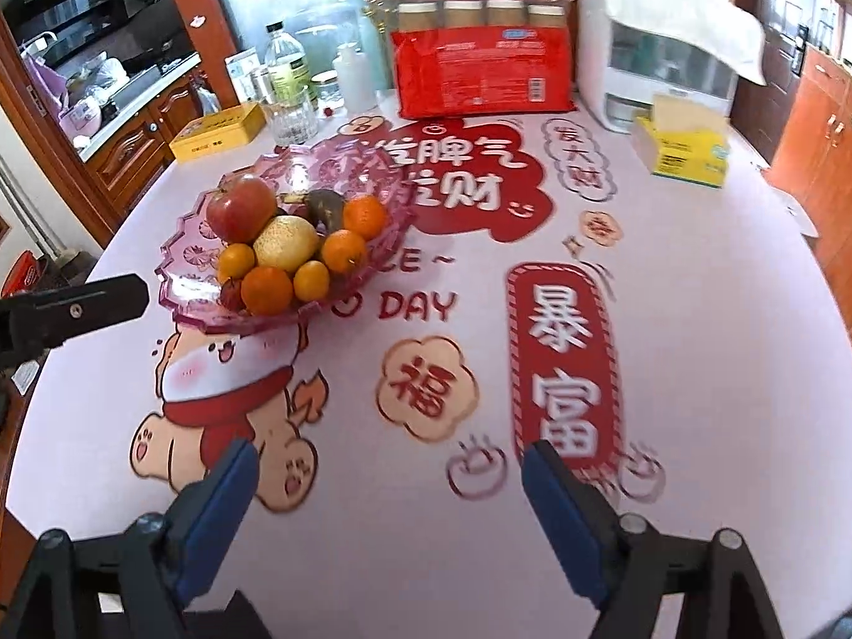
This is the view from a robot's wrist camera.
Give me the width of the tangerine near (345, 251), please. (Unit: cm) 4.1cm.
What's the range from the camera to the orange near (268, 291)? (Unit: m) 0.310m.
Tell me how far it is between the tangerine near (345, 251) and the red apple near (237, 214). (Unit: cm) 10.3cm.
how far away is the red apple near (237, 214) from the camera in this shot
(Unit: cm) 30.6cm.
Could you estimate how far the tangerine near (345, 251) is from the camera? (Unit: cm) 32.3cm.
